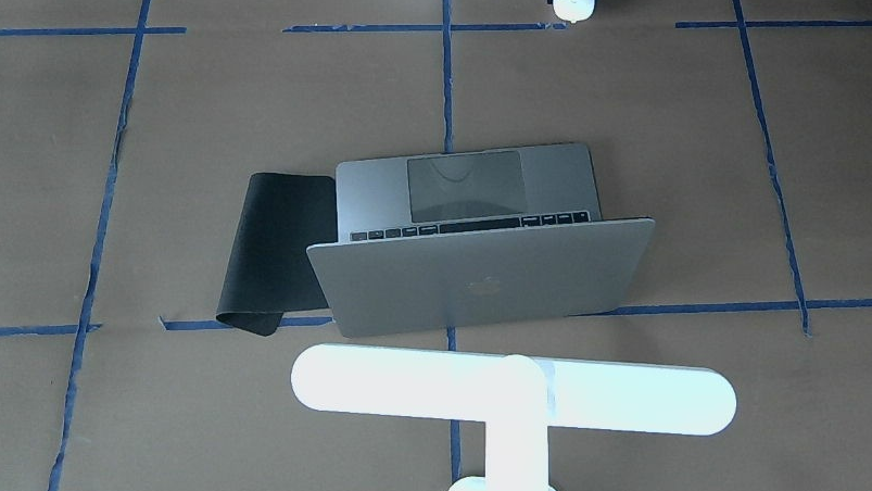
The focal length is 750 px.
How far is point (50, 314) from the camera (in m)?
0.819
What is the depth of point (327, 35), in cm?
98.2
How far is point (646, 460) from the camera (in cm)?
78.1
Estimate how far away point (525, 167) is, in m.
0.907
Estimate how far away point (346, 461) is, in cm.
77.0
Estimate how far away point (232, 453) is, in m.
0.766
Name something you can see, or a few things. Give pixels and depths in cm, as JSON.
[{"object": "grey laptop", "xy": [426, 244], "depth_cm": 65.0}, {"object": "black mouse pad", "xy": [270, 274], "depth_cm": 83.9}]
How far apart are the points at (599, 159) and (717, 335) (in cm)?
25.3
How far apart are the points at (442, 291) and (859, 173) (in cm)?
55.5
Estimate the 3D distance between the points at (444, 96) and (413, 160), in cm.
10.6
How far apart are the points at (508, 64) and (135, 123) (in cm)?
46.9
